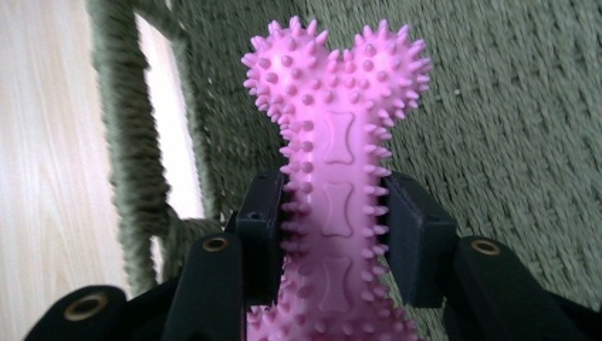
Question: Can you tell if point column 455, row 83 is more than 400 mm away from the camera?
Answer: nope

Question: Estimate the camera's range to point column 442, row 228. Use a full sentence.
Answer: Point column 442, row 228 sits 66 mm from the camera.

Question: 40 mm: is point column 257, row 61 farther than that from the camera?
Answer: yep

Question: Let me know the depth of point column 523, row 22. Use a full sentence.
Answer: The z-distance from the camera to point column 523, row 22 is 175 mm.

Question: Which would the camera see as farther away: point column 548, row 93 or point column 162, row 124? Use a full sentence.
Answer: Checking point column 548, row 93 against point column 162, row 124, the farther from the camera turns out to be point column 162, row 124.

